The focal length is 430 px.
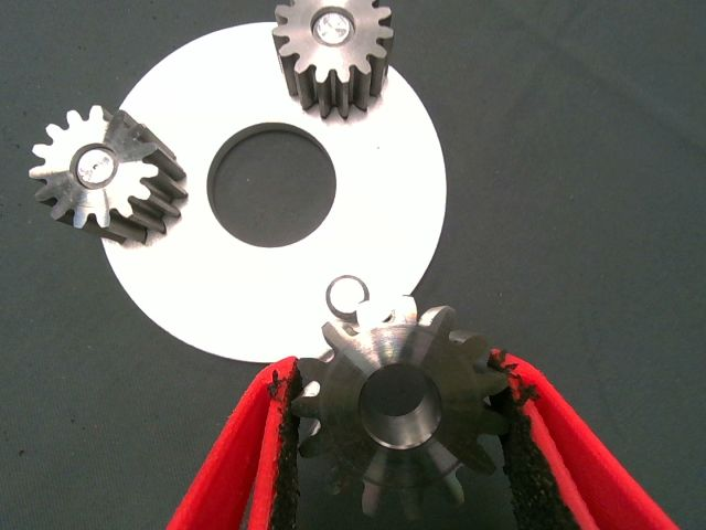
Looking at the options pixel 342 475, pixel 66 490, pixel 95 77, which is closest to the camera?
pixel 342 475

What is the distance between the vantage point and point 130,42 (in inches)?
7.41

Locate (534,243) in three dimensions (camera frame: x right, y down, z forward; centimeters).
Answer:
(7.6, -0.7, 18.3)

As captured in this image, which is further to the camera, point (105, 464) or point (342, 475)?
point (105, 464)

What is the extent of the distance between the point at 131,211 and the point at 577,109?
19.1cm

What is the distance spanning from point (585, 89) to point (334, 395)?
189 millimetres

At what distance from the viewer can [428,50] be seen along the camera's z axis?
0.633ft

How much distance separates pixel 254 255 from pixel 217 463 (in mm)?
112

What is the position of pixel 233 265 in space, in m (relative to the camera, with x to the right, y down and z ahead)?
(-0.051, 0.003, 0.169)

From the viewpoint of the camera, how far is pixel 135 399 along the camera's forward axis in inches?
6.62

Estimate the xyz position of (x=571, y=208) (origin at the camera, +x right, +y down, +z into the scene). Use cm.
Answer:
(9.4, -2.2, 18.6)

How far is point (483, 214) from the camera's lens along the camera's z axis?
0.184m

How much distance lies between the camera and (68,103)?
0.183m

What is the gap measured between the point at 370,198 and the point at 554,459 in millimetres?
125

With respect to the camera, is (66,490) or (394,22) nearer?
(66,490)

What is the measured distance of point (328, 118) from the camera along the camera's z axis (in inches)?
7.02

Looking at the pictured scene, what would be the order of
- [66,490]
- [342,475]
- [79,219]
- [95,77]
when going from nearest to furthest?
1. [342,475]
2. [79,219]
3. [66,490]
4. [95,77]

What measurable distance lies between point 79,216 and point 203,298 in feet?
0.168

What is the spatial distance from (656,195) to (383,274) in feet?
0.425

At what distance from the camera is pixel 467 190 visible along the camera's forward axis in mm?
185

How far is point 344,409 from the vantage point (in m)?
0.078

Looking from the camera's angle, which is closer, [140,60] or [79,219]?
[79,219]

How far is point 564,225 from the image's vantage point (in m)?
0.185
